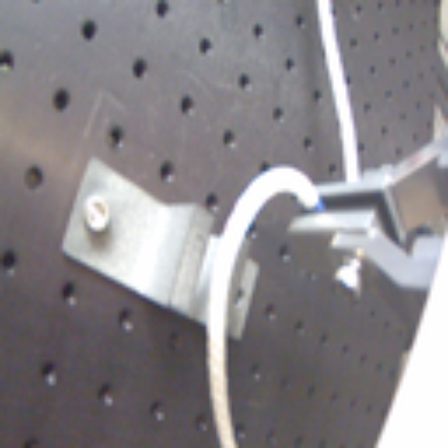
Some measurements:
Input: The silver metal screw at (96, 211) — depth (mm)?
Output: Its depth is about 129 mm.
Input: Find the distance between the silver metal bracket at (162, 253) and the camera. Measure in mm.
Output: Estimated at 136 mm.
